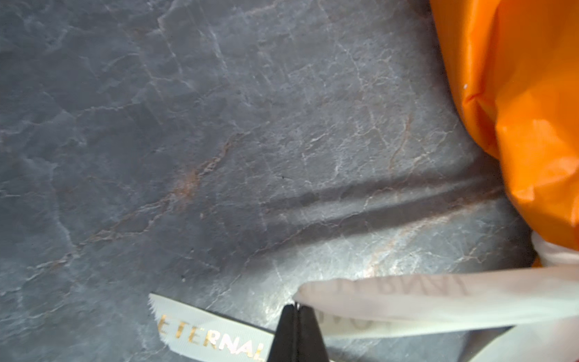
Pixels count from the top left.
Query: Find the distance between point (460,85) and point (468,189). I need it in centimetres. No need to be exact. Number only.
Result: 6
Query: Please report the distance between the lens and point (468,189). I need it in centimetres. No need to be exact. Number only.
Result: 14
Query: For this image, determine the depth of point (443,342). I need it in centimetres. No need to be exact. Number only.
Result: 14
